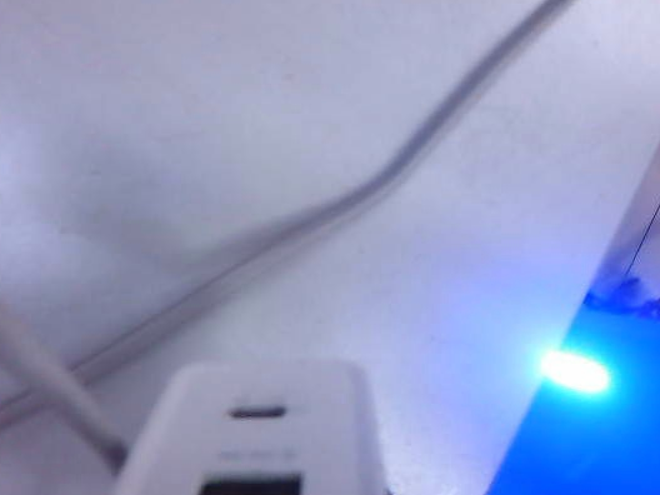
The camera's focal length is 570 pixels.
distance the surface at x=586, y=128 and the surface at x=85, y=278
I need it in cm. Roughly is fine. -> Around 15 centimeters
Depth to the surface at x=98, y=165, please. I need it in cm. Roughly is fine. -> Around 13 centimeters
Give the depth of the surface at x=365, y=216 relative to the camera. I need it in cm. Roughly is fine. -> Around 16 centimeters
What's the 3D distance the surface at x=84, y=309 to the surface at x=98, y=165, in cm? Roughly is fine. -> Around 3 centimeters
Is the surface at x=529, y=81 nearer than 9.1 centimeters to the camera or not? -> No
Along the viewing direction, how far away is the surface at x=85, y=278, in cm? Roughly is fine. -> Around 14 centimeters
